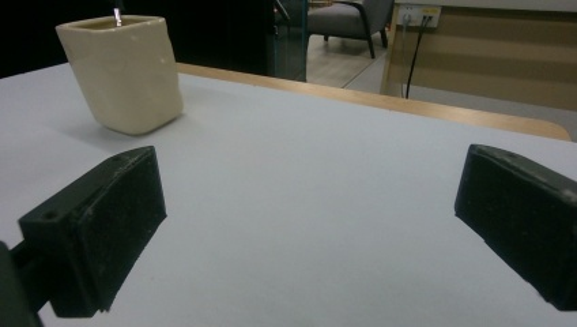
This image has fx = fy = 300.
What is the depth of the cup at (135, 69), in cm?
30.3
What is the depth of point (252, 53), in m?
1.597
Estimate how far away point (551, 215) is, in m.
0.062
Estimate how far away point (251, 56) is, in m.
1.604
